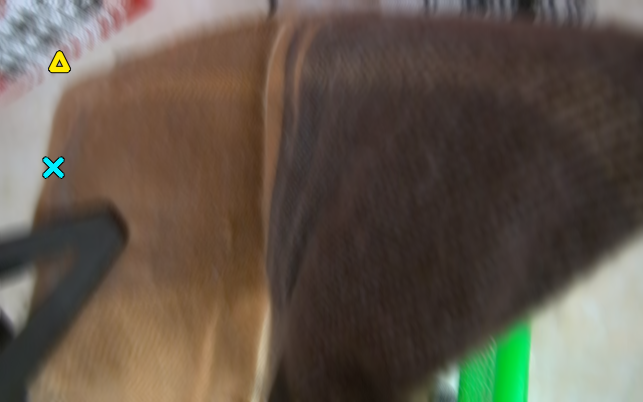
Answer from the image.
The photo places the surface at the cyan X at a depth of 5.2 inches.
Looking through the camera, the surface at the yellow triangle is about 20.4 inches away.
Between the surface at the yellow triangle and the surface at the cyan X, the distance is 23.6 inches.
